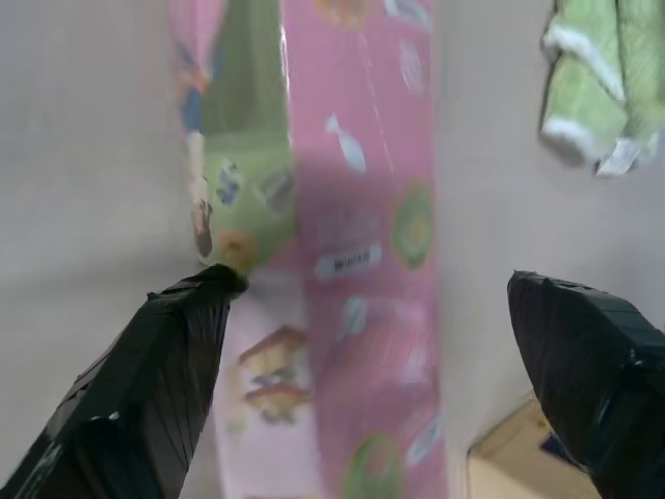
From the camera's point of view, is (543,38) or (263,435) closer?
(263,435)

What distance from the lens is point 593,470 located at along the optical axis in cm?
6.9

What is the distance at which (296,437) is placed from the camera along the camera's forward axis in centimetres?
10.5

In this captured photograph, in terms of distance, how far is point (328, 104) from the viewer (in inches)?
3.64

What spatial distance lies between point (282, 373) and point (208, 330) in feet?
0.086

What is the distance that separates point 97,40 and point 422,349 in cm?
12.8

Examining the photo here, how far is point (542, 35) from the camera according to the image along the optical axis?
0.758 ft

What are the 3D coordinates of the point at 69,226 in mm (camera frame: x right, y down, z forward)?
(-68, -6, 107)

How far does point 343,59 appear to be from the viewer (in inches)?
3.68

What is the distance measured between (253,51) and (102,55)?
0.159 ft

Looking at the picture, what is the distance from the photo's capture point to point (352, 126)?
97 mm

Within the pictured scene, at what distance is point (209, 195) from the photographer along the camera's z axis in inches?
3.91

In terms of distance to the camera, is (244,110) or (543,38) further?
(543,38)

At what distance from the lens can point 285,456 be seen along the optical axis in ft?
0.353

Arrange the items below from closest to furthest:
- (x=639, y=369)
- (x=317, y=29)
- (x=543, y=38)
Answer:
(x=639, y=369), (x=317, y=29), (x=543, y=38)

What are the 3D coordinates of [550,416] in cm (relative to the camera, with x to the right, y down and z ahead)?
(4.4, 3.3, 8.1)

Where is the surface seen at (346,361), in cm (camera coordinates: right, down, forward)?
(0.5, 2.9, 10.5)

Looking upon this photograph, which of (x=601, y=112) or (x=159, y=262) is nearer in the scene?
(x=159, y=262)

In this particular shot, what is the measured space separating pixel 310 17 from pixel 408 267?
0.231 ft

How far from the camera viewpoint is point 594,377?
6.8 cm

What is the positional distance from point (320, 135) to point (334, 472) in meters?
0.087

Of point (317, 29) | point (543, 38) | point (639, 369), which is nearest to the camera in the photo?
point (639, 369)
